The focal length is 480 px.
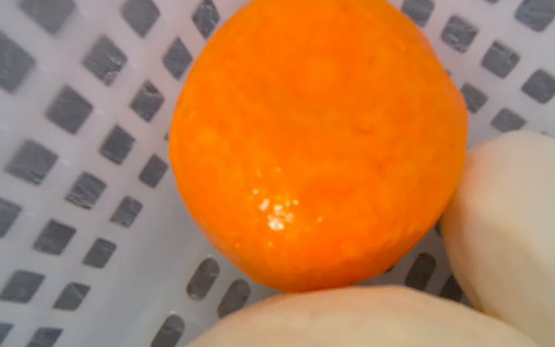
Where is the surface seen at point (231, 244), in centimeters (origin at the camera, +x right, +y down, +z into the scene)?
(-0.8, 1.3, 8.9)

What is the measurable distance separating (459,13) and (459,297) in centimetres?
6.4

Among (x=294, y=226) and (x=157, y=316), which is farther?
(x=157, y=316)

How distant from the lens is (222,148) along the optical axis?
0.086 metres

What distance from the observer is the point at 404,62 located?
89 millimetres

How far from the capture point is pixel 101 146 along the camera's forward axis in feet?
0.319

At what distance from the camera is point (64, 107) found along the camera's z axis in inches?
3.43

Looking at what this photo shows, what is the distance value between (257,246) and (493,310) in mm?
47

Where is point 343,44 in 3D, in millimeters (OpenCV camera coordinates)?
(12, -22, 88)

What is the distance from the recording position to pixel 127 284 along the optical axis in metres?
0.120

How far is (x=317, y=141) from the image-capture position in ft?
0.274

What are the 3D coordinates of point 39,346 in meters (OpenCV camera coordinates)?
(-0.051, 0.035, 0.107)

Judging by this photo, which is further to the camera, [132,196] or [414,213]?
[132,196]

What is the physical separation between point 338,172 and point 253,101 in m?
0.019

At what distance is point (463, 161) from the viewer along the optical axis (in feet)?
0.306

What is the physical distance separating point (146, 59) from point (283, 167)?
0.035 m

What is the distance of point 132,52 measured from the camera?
0.093 m

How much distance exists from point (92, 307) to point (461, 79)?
3.91 inches

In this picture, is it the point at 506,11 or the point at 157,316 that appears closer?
the point at 506,11

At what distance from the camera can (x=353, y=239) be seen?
83 mm

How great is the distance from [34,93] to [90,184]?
0.074 feet
